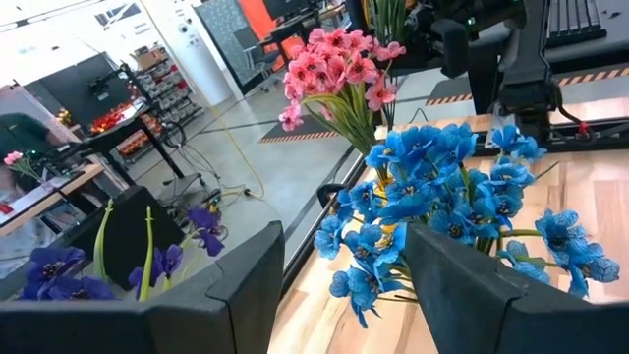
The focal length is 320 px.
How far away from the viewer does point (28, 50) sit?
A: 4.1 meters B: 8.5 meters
A
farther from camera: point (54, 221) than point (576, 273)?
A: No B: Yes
B
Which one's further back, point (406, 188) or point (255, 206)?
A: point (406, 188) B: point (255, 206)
B
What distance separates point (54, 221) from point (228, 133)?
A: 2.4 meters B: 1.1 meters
A
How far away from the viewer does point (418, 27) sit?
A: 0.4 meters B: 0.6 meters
A
